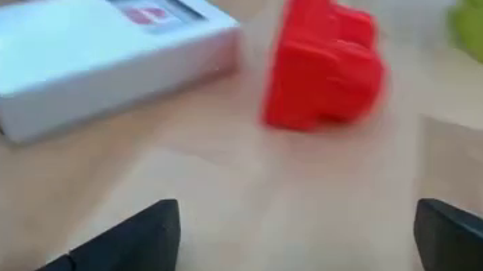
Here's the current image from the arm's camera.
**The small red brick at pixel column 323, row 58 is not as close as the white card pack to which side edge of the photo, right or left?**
left

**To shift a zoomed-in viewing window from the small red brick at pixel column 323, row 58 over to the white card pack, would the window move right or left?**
left

